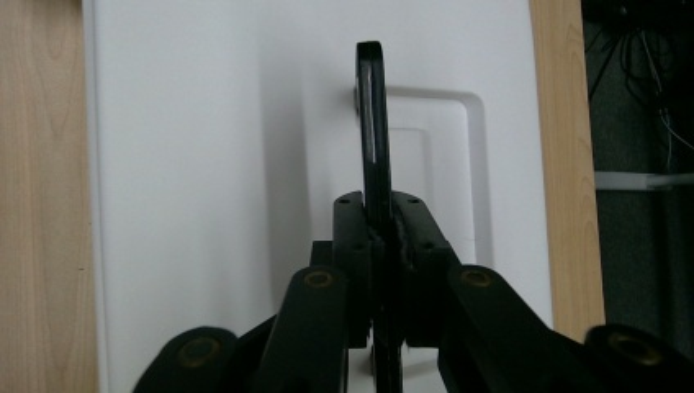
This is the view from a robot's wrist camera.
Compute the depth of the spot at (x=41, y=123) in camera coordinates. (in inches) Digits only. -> 8.5
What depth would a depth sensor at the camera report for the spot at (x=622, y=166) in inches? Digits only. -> 50.2
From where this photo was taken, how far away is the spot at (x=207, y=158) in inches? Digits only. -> 7.1
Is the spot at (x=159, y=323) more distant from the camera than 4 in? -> yes
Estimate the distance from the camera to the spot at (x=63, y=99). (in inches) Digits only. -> 8.7
